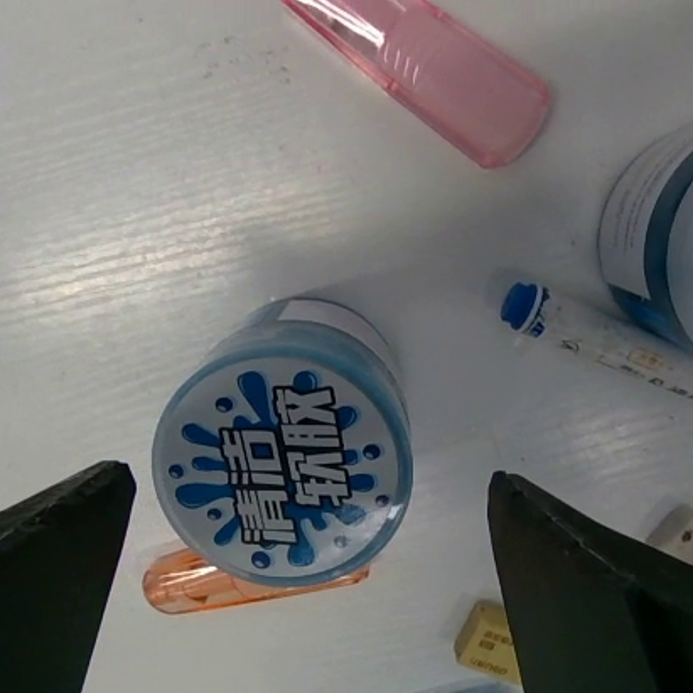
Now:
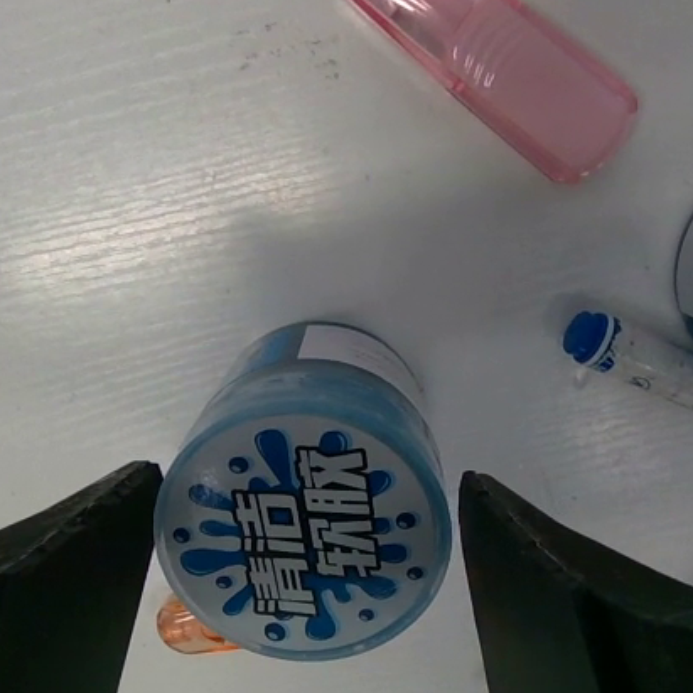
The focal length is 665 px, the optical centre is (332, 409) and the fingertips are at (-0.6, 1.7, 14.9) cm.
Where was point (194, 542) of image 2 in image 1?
[187, 477]
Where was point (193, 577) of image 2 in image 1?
[187, 510]
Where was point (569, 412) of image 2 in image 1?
[513, 376]
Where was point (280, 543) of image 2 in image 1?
[263, 476]
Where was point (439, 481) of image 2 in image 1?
[400, 418]
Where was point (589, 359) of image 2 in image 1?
[522, 325]
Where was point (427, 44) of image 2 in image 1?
[362, 49]
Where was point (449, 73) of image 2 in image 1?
[383, 74]
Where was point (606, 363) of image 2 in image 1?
[537, 328]
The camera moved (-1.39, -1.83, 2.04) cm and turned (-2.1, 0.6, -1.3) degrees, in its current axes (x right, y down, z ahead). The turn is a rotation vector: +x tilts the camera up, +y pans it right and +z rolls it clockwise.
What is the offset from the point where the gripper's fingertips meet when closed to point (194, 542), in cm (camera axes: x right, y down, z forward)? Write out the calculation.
Match in image 1: (187, 477)
Lens distortion: small
With the camera's turn undone = (187, 477) rotated by (2.1, -0.6, 1.3) degrees = (179, 449)
Parallax in y = 449 - 542 = -93 px
Pixels from centre = 449 - 409 = 40 px
Depth = (focal length * move down - pixels from centre * move ahead) / parallax = (665 * (-1.83) - 40 * 2.04) / (-93) = (-1216.95 - 81.6) / (-93) = -1298.55 / (-93) = 14.0 cm
Right of the camera = (x - centre x) * depth / focal length = (194 - 332) * 14.0 / 665 = -2.9 cm
Down from the camera = (y - centre y) * depth / focal length = (542 - 409) * 14.0 / 665 = 2.8 cm
Offset = (right, down, depth) - fingertips = (-2.9, 2.8, 14.0) - (-0.6, 1.7, 14.9) = (-2.3, 1.1, -0.9) cm
Between the fingers? maybe
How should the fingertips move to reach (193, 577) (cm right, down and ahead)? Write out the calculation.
Match in image 1: (187, 510)
Lens distortion: small
With the camera's turn undone = (187, 510) rotated by (2.1, -0.6, 1.3) degrees = (178, 482)
Parallax in y = 482 - 577 = -95 px
Pixels from centre = 482 - 409 = 73 px
Depth = (focal length * move down - pixels from centre * move ahead) / parallax = (665 * (-1.83) - 73 * 2.04) / (-95) = (-1216.95 - 148.92) / (-95) = -1365.87 / (-95) = 14.4 cm
Right of the camera = (x - centre x) * depth / focal length = (193 - 332) * 14.4 / 665 = -3.0 cm
Down from the camera = (y - centre y) * depth / focal length = (577 - 409) * 14.4 / 665 = 3.6 cm
Offset = (right, down, depth) - fingertips = (-3.0, 3.6, 14.4) - (-0.6, 1.7, 14.9) = (-2.4, 1.9, -0.5) cm
Between the fingers? maybe
